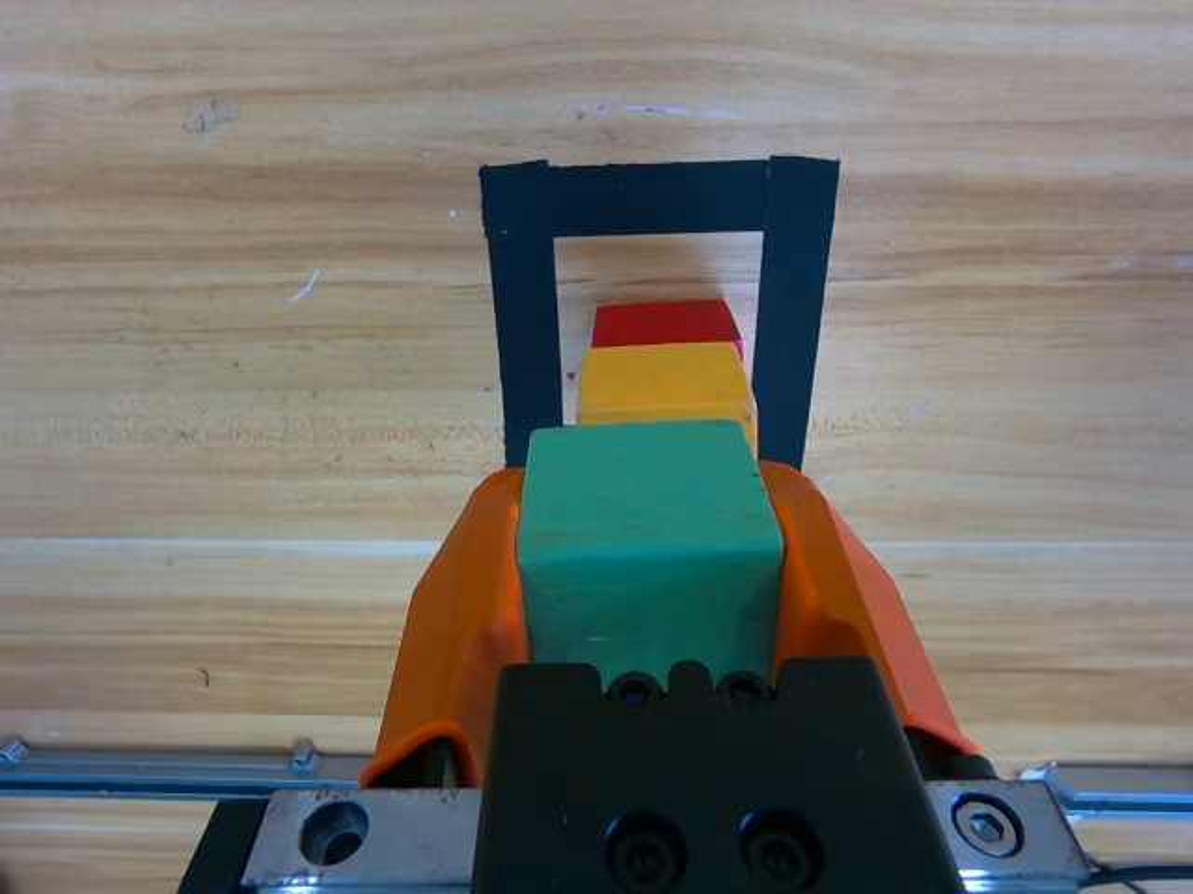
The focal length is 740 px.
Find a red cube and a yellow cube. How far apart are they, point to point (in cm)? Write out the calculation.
Red cube: pixel (660, 321), depth ≈ 21.3 cm
Yellow cube: pixel (644, 382), depth ≈ 16.3 cm
Offset across the image ≈ 2.4 cm
Depth offset = 21.3 − 16.3 = 5.0 cm
Distance = √(offset across the image² + depth offset²) = √(2.4² + 5.0²) = 5.5 cm
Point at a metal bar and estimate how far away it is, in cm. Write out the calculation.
Position in the image: (30, 772)
Edge pixels: (185, 751), (185, 797)
Apparent size = 797 − 751 = 46 px
Real size ≈ 2.0 cm
Depth = focal length × real size / apparent size = 740 × 2.0 / 46 = 32.2 cm
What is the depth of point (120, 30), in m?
0.198
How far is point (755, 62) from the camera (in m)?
0.196
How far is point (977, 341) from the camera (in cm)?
22.9
